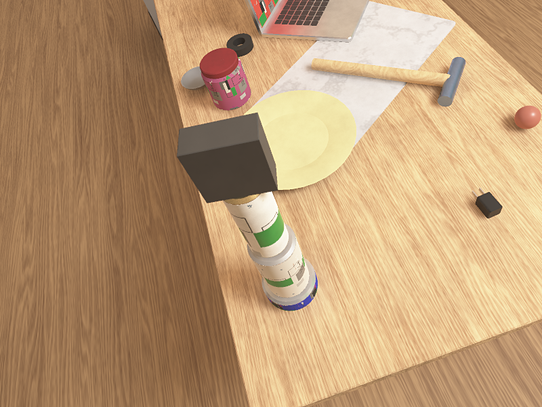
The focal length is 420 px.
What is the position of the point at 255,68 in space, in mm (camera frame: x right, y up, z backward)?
(-36, 319, -995)

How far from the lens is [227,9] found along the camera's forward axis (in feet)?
3.797

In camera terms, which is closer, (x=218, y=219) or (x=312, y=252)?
(x=312, y=252)

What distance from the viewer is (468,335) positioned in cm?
58.0

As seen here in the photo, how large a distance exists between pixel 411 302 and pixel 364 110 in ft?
1.310

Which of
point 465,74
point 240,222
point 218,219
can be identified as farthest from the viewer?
point 465,74

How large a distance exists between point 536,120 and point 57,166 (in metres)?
1.865

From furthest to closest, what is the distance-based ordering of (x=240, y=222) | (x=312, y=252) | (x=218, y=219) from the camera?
(x=218, y=219)
(x=312, y=252)
(x=240, y=222)

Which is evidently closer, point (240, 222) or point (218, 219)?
point (240, 222)

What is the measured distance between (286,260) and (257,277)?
0.176m

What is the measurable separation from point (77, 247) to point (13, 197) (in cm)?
50.0

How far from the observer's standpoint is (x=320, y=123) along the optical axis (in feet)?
2.768

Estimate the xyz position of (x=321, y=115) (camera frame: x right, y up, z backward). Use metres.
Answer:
(0.102, 0.177, -0.852)

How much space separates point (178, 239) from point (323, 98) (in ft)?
2.902

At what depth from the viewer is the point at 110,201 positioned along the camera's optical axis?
1727 millimetres

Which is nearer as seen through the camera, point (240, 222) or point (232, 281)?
point (240, 222)

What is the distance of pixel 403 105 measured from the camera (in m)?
0.830

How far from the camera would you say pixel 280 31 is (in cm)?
102.6

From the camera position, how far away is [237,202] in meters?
0.430

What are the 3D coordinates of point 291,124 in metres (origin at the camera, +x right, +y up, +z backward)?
(0.042, 0.161, -0.861)

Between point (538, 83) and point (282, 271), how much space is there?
1502 mm

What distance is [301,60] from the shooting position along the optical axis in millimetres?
968

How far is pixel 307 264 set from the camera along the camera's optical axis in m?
0.654
